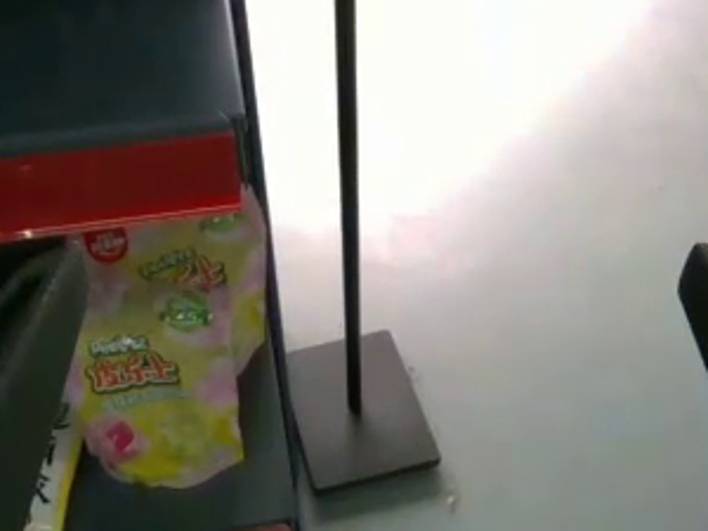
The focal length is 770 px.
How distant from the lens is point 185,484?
681 millimetres

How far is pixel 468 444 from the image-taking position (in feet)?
4.378

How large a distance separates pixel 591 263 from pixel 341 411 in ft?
2.157

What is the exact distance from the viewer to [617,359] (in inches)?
57.69

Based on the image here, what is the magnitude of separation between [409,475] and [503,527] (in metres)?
0.172

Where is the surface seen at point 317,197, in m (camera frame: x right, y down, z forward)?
(-0.087, -0.153, 1.779)

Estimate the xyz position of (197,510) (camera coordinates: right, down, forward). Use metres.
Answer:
(-0.139, 0.217, 0.668)

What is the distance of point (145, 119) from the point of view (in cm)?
36.9

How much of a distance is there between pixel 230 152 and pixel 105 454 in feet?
1.321

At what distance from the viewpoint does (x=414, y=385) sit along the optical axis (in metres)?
1.414

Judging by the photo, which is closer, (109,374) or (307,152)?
(109,374)

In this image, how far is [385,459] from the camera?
125.8 cm

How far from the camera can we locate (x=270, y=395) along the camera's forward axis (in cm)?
74.7

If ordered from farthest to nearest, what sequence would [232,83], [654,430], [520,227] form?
[520,227]
[654,430]
[232,83]

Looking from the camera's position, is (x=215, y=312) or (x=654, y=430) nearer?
(x=215, y=312)

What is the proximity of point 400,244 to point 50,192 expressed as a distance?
131.8 centimetres

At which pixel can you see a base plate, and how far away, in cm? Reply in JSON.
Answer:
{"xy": [362, 428], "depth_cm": 129.3}

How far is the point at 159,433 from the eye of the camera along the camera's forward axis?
2.109 ft
